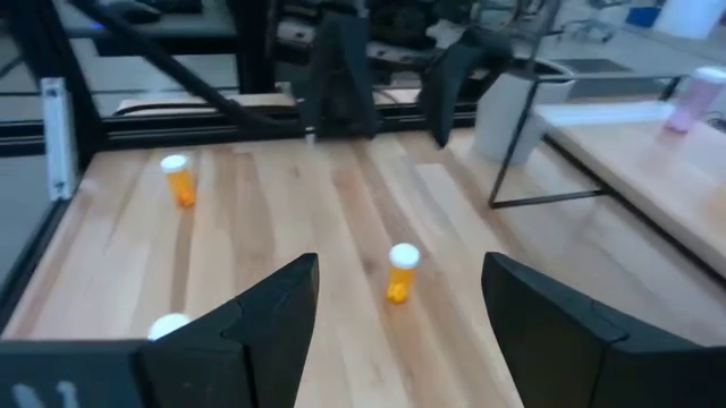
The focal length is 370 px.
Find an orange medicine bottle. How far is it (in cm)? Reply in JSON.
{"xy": [404, 255], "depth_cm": 33.5}
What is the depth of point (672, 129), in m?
0.394
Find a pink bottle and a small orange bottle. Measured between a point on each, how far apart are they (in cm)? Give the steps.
Pink bottle: pixel (707, 84), depth: about 35.8 cm
Small orange bottle: pixel (175, 163), depth: about 42.0 cm
Offset in the image plane: about 56.1 cm
Depth offset = 42.0 - 35.8 = 6.2 cm
Distance = sqrt(offset in the image plane^2 + depth offset^2) = sqrt(56.1^2 + 6.2^2) = 56.4 cm
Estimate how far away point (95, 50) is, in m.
0.787
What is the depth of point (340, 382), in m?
0.301
